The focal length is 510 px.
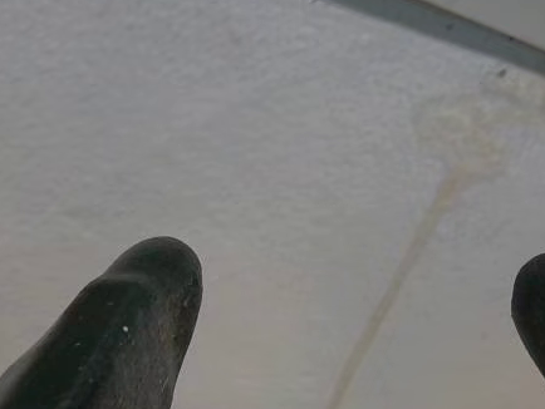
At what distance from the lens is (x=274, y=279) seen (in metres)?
0.265

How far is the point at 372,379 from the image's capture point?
1.065ft

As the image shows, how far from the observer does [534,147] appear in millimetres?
240

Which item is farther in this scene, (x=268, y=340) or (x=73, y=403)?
(x=268, y=340)

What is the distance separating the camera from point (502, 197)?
255mm

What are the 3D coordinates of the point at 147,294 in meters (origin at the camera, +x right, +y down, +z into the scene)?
(-0.018, 0.013, 0.078)

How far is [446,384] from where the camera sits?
0.340 m

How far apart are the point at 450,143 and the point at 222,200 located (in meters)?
0.108

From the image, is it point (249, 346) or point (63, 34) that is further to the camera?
point (249, 346)

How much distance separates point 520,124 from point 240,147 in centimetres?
13.0

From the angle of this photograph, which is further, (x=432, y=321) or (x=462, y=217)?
(x=432, y=321)

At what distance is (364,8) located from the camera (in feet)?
0.631

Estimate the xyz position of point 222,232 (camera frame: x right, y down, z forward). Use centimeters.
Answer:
(-2.3, 1.3, 24.5)

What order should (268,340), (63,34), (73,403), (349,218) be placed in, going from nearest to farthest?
(73,403)
(63,34)
(349,218)
(268,340)

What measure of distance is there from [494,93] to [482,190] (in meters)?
0.052

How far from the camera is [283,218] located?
24.4cm

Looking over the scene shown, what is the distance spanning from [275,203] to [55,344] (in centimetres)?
17.6

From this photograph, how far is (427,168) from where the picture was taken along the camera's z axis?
239 millimetres

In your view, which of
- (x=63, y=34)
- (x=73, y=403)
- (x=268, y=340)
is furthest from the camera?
(x=268, y=340)

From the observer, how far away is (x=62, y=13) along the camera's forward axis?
18.3 centimetres

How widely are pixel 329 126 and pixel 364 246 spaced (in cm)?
7.3

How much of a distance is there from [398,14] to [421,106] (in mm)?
42

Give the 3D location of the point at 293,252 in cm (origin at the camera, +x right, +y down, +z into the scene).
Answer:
(1.1, 2.4, 25.7)
